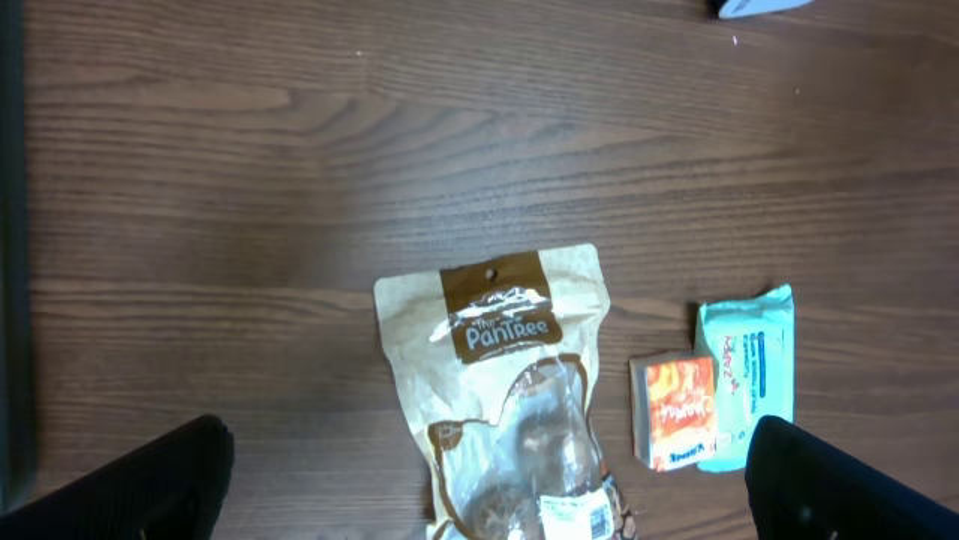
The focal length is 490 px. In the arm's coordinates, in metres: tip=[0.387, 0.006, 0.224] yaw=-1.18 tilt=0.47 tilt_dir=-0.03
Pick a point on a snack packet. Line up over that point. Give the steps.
Snack packet: pixel (487, 323)
Where the gripper would land: (409, 313)
Gap right in the picture ≈ 0.047 m
Gap up in the picture ≈ -0.006 m
Picture right, in the arm's axes = (cos(yaw), sin(yaw)) = (cos(-1.18), sin(-1.18)) = (0.381, -0.925)
Picture up, in the arm's axes = (-sin(yaw), cos(yaw)) = (0.925, 0.381)
Move = gap right × picture right + gap up × picture up = 0.047 × (0.381, -0.925) + (-0.006) × (0.925, 0.381) = (0.012, -0.046) m
Goal = tip + move = (0.387, 0.006) + (0.012, -0.046) = (0.399, -0.040) m
Distance to move = √(0.012² + (-0.046)²) = 0.048 m
Already lined up (within 0.02 m)? 0.048 ≥ 0.02, so no
